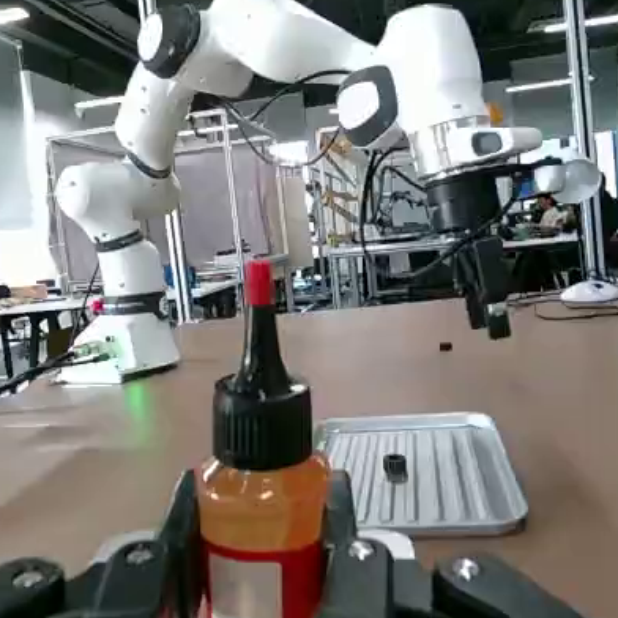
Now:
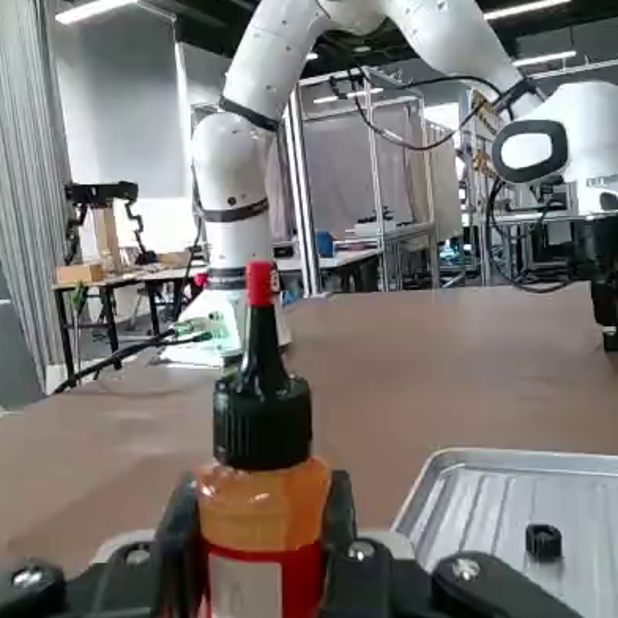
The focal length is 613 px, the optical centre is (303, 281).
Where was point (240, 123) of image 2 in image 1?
[133, 169]
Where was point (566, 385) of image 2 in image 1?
[407, 377]
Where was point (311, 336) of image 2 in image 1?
[195, 355]
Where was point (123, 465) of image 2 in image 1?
[58, 462]
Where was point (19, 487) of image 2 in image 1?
out of view
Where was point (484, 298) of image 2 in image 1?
[341, 318]
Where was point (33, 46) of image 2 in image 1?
out of view
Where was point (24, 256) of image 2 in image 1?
out of view
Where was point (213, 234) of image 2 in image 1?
[108, 265]
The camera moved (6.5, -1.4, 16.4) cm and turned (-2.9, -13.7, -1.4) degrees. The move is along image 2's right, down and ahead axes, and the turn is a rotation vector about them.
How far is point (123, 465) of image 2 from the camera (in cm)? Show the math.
Same point in image 1: (58, 462)
Lens distortion: small
Without the rotation = (58, 462) rotated by (2.9, 13.7, 1.4) degrees = (214, 415)
Shift in x = 214 - 123 = 91 px
Pixels from centre = 214 - 303 = -89 px
Depth = (focal length × move right - pixels from centre × move ahead) / shift = (613 × 6.5 - (-89) × 16.4) / 91 = (3984.5 - (-1459.6)) / 91 = 5444.1 / 91 = 59.8 cm
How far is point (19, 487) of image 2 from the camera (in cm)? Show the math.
Same point in image 1: out of view, so can't triangulate
Depth ≈ 57.5 cm
